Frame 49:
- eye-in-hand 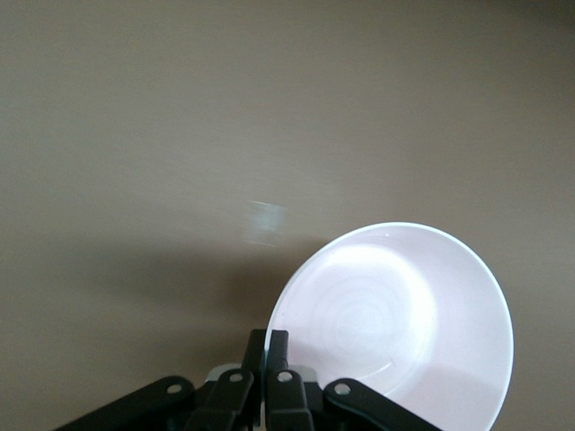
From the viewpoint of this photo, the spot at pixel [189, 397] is 10.9 cm away.
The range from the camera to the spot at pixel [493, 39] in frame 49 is 25.4 cm.
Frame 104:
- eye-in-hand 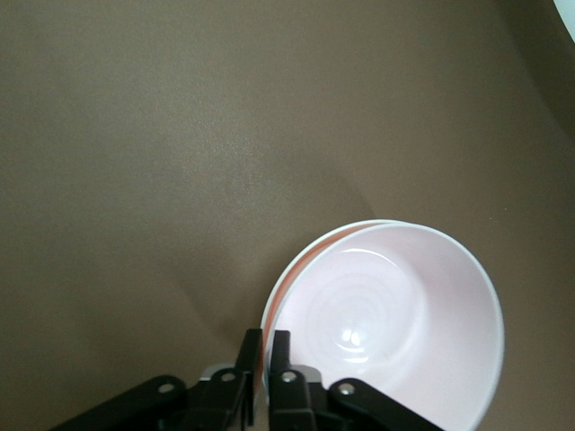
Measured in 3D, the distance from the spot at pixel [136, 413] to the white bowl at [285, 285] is 8.3 cm.
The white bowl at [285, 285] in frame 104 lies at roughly 16.5 cm from the camera.
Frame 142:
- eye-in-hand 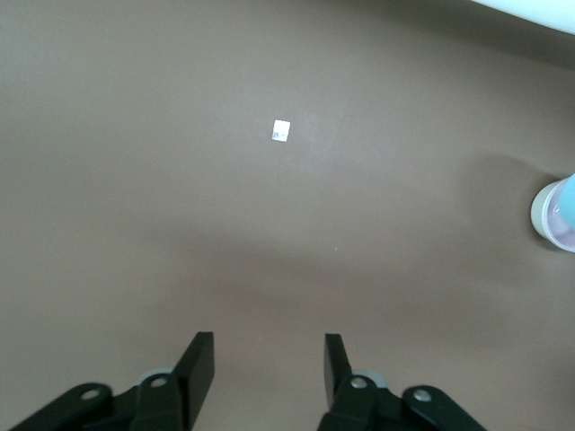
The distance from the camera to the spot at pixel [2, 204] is 57.5 cm.
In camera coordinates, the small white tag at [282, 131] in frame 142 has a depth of 54.9 cm.
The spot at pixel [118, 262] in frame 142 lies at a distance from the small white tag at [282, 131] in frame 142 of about 35.4 cm.
